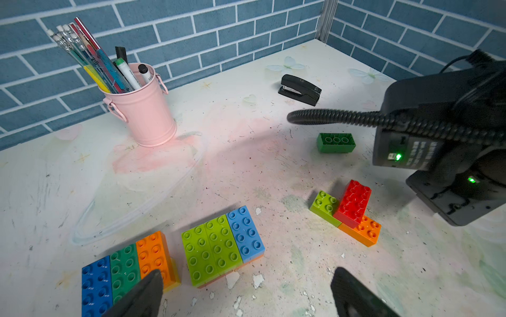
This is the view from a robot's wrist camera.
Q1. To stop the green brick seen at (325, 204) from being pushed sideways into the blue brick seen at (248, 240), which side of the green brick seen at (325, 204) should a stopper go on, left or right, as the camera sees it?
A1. left

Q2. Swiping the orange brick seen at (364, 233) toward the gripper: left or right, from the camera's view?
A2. left

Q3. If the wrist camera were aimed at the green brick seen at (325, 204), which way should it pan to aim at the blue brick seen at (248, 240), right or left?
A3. left

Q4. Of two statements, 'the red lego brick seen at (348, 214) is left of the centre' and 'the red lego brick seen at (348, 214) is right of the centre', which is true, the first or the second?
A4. the second

